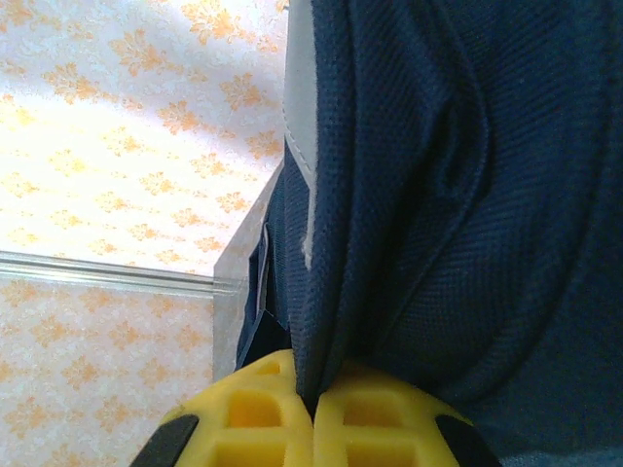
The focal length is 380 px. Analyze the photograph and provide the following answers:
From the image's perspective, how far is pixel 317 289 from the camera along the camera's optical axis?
0.06 m

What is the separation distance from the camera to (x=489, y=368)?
72 mm

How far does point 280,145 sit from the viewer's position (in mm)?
567

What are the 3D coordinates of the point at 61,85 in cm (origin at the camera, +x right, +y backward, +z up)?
(-29.8, -44.3, 17.1)

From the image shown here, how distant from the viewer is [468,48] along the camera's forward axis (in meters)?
0.07

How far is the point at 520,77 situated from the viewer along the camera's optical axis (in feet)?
0.20

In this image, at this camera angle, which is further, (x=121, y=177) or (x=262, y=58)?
(x=121, y=177)

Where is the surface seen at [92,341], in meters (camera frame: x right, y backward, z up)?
(-0.418, -0.708, -0.208)

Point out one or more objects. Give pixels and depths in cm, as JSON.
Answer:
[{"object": "backpack", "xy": [448, 195], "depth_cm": 6.5}]

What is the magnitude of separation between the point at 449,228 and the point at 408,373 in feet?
0.11

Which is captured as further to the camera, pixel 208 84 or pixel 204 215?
pixel 204 215

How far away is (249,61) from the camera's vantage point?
1.475ft

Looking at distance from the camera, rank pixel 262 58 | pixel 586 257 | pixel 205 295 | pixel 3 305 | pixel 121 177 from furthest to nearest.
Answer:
1. pixel 205 295
2. pixel 3 305
3. pixel 121 177
4. pixel 262 58
5. pixel 586 257

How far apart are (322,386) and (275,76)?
1.507ft

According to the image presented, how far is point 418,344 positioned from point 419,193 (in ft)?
0.10

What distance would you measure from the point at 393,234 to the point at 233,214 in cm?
64.5

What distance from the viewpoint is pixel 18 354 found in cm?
64.3

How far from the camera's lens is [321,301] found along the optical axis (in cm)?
6.5
